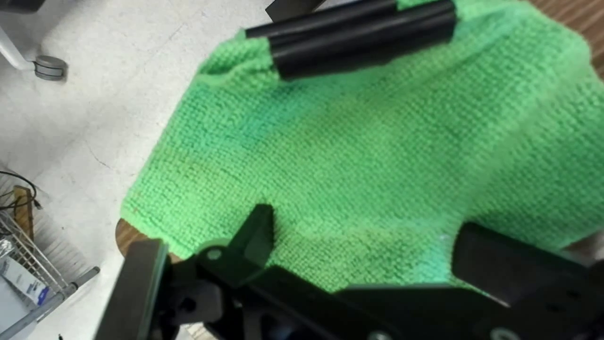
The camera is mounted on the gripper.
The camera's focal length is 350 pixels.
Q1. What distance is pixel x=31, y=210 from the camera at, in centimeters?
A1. 111 cm

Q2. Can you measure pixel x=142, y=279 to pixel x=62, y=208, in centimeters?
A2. 122 cm

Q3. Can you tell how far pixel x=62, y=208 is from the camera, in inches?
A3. 43 in

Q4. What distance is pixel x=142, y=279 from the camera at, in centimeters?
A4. 9 cm

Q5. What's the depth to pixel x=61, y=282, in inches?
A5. 41 in

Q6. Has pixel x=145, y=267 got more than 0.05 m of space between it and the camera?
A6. Yes

